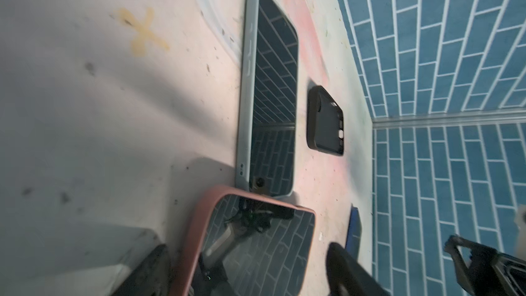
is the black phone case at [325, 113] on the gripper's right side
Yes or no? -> Yes
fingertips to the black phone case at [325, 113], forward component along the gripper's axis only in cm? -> 21.9
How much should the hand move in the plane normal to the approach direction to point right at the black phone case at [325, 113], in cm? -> right 11.9, down 2.7
